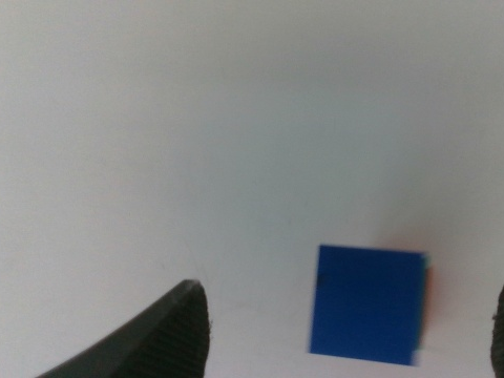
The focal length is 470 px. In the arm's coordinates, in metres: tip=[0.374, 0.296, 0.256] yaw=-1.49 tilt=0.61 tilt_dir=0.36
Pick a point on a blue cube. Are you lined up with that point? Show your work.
Blue cube: at (370, 287)
Spot straight below the gripper: (378, 313)
Offset right in the image: about -0.004 m
Offset up in the image: about 0.011 m
Image right, in the arm's axes = (cos(yaw), sin(yaw)) = (cos(-1.49), sin(-1.49)) = (0.081, -0.997)
Image up, in the arm's axes = (-sin(yaw), cos(yaw)) = (0.997, 0.081)
Move = offset right * image right + offset up * image up = -0.004 * (0.081, -0.997) + 0.011 * (0.997, 0.081) = (0.011, 0.005) m
New position = tip + move = (0.374, 0.296) + (0.011, 0.005) = (0.385, 0.301) m
Length of the move = sqrt(0.011^2 + 0.005^2) = 0.012 m
Lined up (within 0.02 m)? 0.012 < 0.02, so yes
